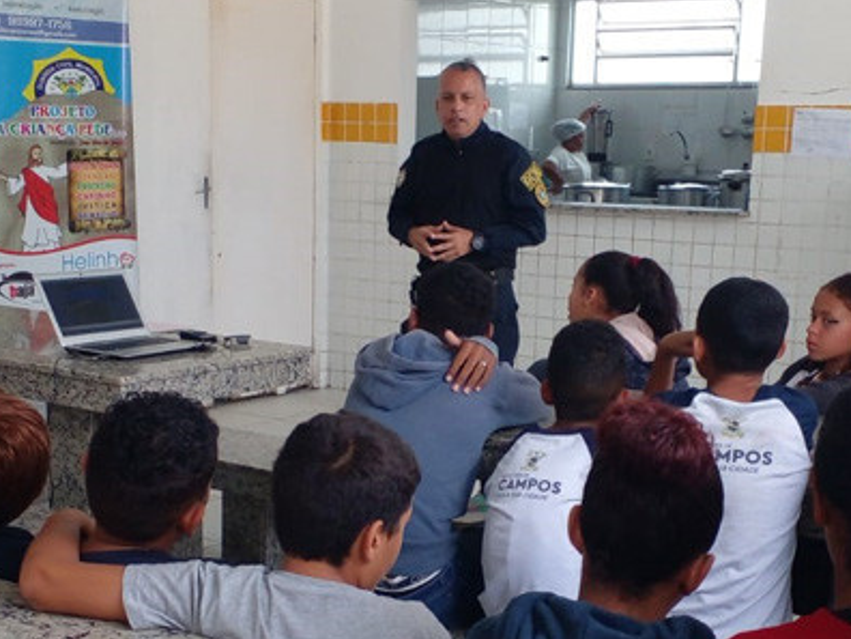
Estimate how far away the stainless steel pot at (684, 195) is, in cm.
839.1
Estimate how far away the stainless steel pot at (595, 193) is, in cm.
827.3
